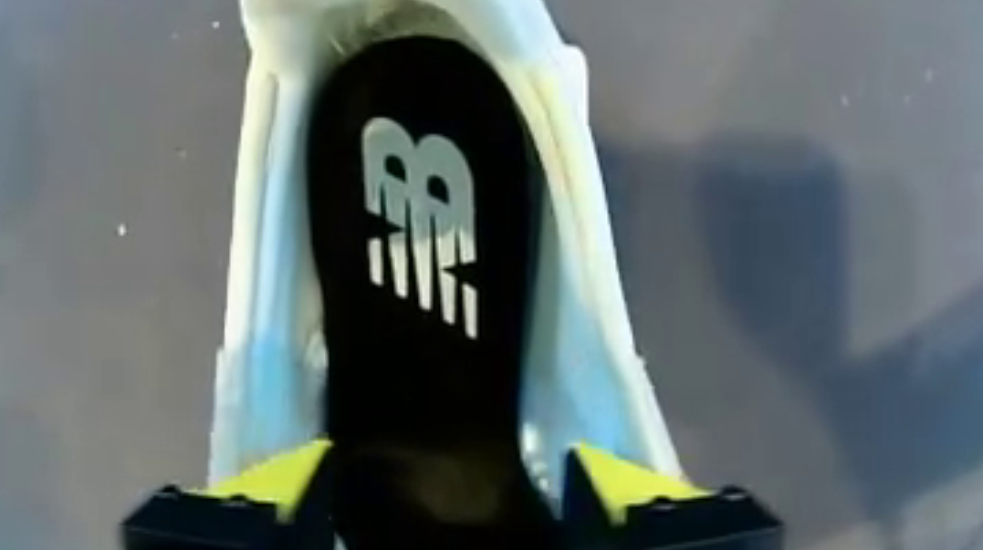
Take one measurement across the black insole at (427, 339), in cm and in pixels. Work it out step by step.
Physical size: about 5.4 cm
Edges: (330, 348), (524, 331)
Apparent size = sqrt((524 - 330)^2 + (348 - 331)^2) = 195 px
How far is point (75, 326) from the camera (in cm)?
20.6
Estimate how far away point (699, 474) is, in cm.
19.6
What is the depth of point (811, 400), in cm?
19.1
